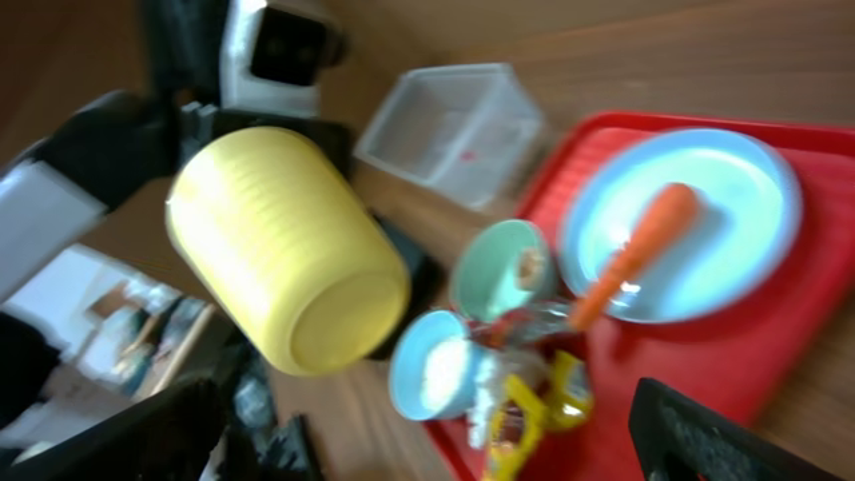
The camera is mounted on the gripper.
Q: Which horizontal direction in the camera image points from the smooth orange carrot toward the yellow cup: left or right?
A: Left.
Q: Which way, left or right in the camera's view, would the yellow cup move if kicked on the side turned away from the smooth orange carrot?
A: Right.
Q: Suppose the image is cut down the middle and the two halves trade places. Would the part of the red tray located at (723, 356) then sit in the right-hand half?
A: No.
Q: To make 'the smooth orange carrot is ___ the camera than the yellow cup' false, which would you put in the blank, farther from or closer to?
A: Closer to.
